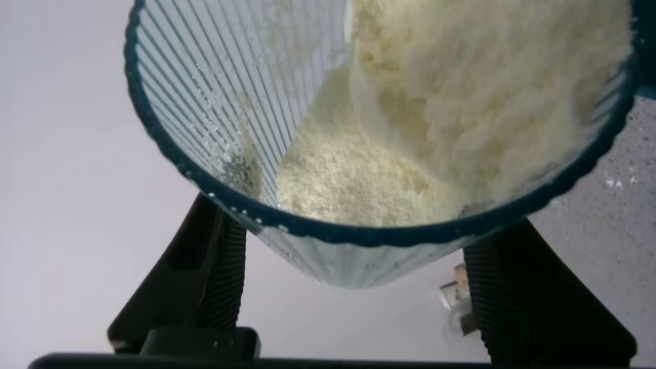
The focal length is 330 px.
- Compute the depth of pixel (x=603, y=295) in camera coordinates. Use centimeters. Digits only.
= 39.1
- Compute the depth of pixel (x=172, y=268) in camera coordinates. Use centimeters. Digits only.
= 8.2
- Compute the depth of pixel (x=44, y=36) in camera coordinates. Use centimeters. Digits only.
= 43.3
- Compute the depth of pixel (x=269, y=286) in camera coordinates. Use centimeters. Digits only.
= 84.1
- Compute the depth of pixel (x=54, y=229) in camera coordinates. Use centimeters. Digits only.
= 60.2
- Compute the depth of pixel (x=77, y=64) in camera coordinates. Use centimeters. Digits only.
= 46.7
